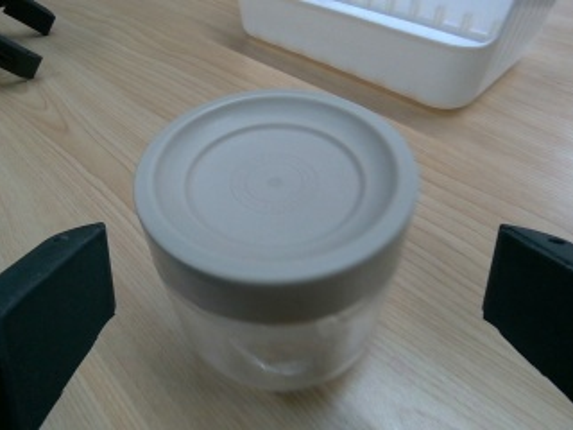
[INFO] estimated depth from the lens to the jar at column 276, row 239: 10 cm
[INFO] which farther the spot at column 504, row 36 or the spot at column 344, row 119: The spot at column 504, row 36
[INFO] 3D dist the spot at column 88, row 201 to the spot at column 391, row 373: 18 cm
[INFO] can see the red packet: No
